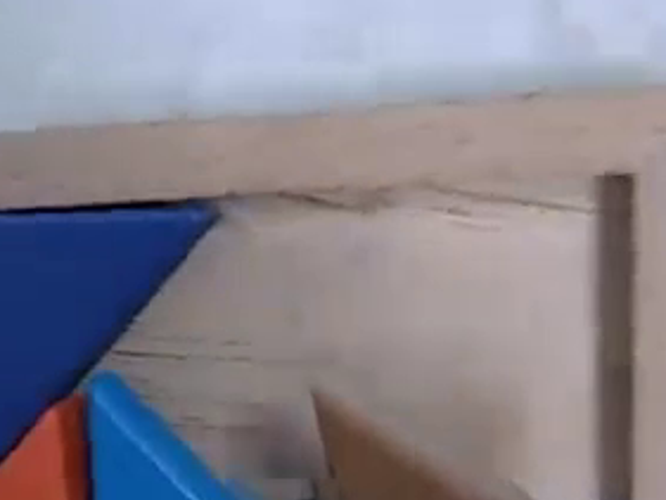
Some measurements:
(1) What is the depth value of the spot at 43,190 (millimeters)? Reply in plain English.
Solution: Depth: 155 millimetres.
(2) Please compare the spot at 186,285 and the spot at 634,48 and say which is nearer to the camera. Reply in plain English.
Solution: The closer one is the spot at 634,48.
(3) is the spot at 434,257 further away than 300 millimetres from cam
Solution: no
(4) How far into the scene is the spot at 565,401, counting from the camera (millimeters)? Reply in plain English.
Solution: Looks like 140 millimetres.
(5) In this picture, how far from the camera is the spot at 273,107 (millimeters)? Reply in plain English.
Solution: Its depth is about 147 millimetres.
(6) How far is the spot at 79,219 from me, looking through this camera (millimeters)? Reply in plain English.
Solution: 150 millimetres.
